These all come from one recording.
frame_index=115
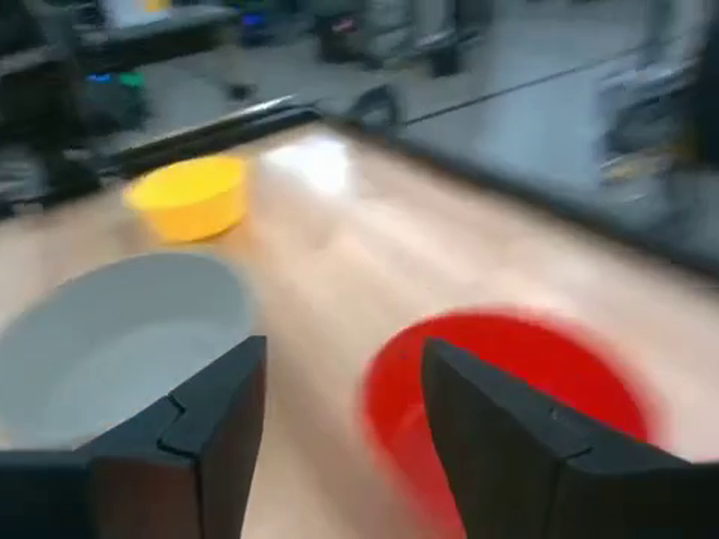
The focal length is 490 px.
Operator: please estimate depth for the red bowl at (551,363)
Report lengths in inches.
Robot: Around 10.1 inches.
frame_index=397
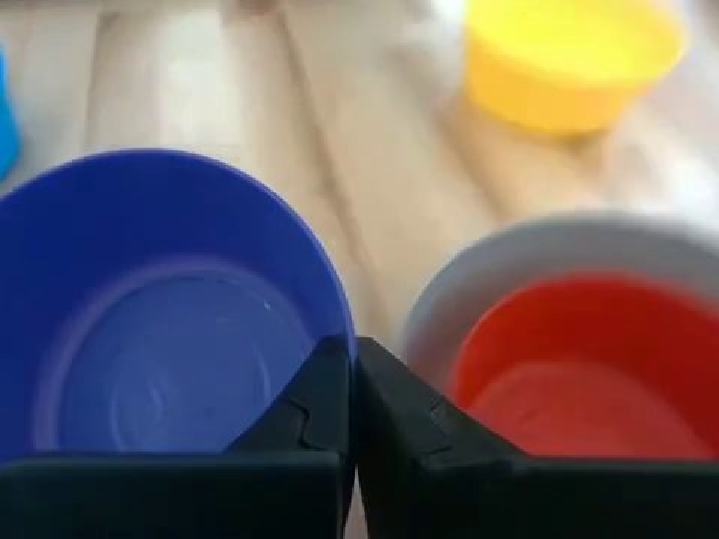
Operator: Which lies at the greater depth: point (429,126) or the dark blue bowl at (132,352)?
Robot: Point (429,126).
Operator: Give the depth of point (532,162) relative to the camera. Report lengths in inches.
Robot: Around 11.7 inches.
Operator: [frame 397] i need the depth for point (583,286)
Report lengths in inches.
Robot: Around 7.6 inches.
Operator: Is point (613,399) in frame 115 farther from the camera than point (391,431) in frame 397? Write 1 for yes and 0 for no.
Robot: 1
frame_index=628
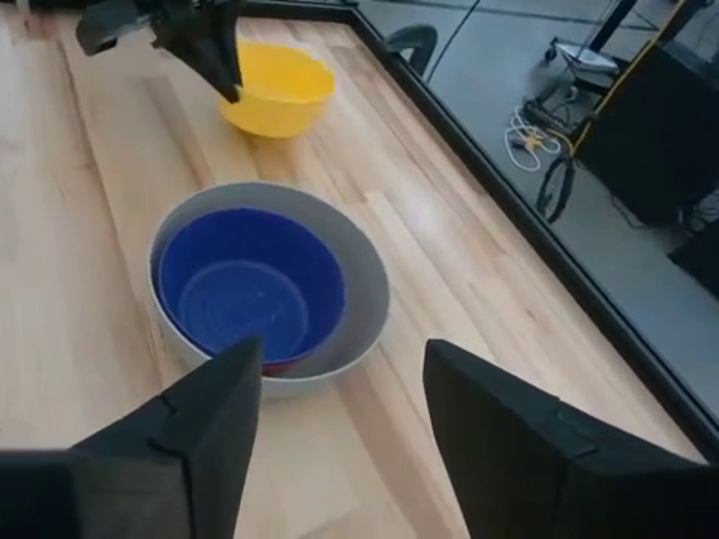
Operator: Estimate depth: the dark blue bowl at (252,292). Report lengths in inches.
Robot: Around 13.7 inches.
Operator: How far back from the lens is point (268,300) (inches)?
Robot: Around 13.8 inches.
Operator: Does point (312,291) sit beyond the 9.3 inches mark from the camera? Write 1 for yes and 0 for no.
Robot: 1
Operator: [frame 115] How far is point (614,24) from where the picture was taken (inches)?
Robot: Around 190.8 inches.
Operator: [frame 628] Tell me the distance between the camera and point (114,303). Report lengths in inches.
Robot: Around 12.6 inches.
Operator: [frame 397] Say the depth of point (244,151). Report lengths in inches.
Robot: Around 11.0 inches.
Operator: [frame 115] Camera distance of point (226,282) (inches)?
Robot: Around 12.3 inches.
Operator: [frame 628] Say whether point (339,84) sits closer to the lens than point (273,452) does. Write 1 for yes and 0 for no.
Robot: 0
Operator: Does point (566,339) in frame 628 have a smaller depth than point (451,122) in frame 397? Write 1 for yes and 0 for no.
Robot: 0
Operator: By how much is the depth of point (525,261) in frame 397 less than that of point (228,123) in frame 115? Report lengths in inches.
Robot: 21.1 inches.
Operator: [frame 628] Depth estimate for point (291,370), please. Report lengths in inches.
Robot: Around 12.1 inches.
